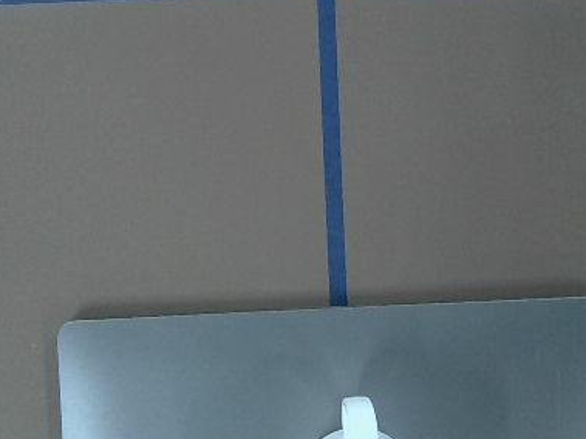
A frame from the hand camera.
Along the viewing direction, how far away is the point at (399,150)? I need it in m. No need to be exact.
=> 0.40 m
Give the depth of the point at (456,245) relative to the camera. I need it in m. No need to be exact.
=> 0.40 m
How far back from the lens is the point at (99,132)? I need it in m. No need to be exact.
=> 0.39 m
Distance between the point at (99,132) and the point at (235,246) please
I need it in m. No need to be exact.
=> 0.10 m
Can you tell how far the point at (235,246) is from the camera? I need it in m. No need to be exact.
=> 0.40 m
